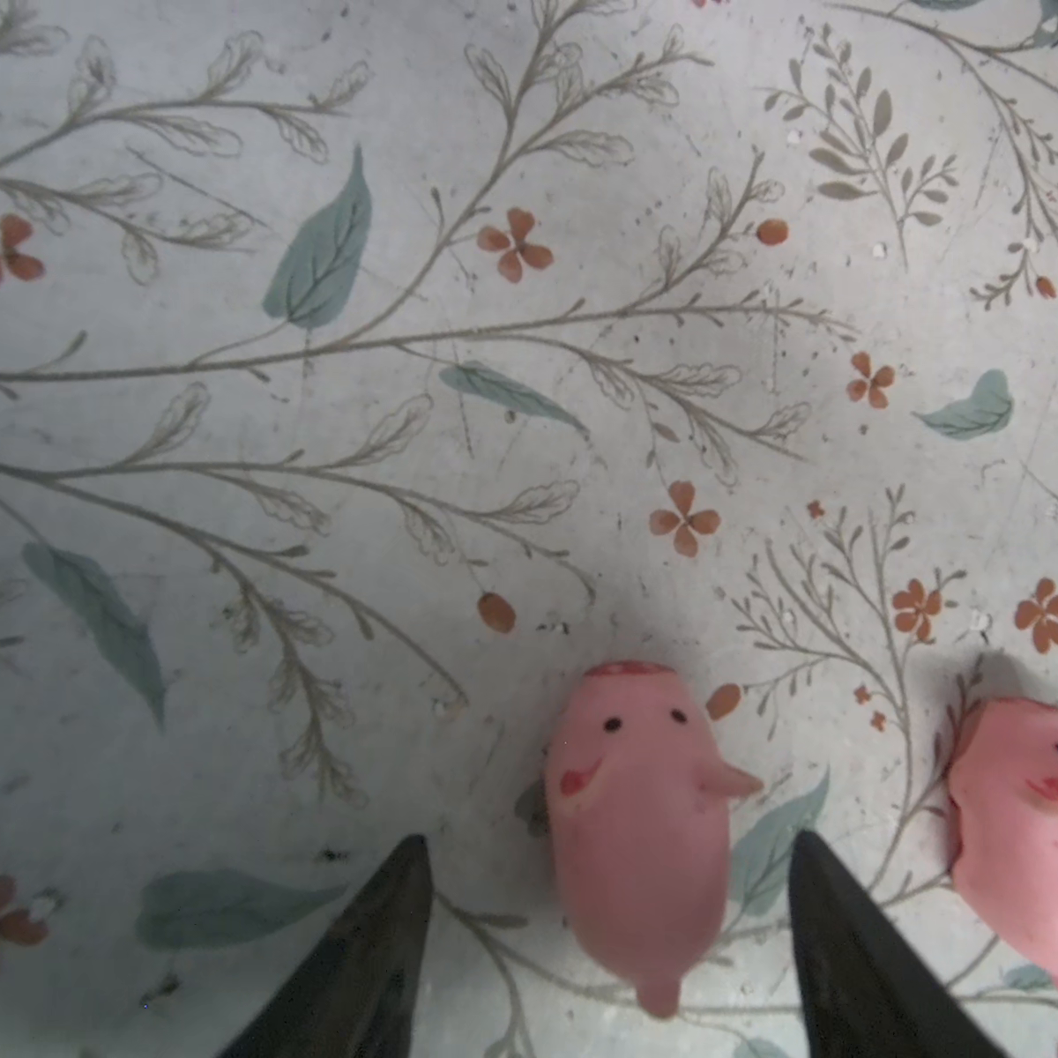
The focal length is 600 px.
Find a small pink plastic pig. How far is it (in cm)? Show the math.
Pixel: (639, 784)
Endpoints: (548, 809), (728, 861)
Size in the image = sqrt((728 - 548)^2 + (861 - 809)^2) = 187 px
Physical size ≈ 3.0 cm
Distance = focal length * physical size / size in the image = 600 * 3.0 / 187 = 9.6 cm
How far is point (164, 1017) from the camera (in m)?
0.098
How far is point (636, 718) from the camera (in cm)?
9.7
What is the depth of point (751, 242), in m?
0.133
